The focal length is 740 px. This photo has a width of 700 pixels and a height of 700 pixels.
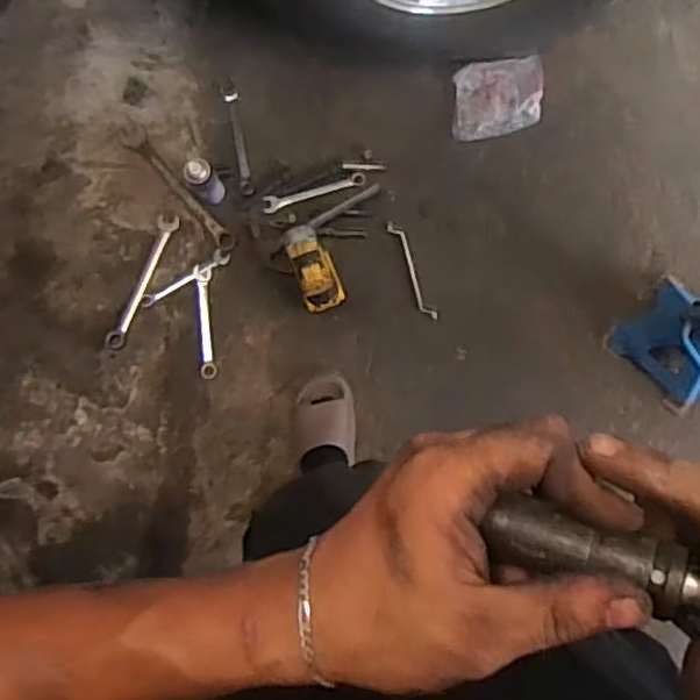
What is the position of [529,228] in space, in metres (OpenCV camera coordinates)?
(0.347, -0.235, 1.424)

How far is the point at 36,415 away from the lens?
58.70 inches

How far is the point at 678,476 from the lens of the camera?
0.776 feet

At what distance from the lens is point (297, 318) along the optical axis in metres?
1.483

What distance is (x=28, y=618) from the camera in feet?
0.975

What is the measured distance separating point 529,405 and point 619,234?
14.77 inches

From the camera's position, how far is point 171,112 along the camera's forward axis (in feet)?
5.060

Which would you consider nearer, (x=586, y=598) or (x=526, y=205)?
(x=586, y=598)

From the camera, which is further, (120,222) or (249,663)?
(120,222)

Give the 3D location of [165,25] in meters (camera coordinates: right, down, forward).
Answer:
(-0.393, -0.693, 1.575)

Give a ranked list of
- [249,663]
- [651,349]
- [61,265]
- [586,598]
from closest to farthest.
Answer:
[586,598], [249,663], [651,349], [61,265]

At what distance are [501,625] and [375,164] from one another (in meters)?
1.316

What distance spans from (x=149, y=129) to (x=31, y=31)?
14.33 inches

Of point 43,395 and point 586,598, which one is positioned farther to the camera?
point 43,395

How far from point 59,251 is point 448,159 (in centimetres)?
81.4

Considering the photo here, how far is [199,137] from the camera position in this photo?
1.533m

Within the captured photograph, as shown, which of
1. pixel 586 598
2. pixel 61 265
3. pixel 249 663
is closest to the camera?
pixel 586 598

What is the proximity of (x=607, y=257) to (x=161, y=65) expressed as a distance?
100.2cm

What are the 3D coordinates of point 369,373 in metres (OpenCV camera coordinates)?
(0.038, 0.047, 1.452)

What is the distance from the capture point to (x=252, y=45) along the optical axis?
1.532 m

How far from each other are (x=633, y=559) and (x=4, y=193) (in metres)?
1.576

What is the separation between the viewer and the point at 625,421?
4.605ft

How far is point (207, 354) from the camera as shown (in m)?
1.480
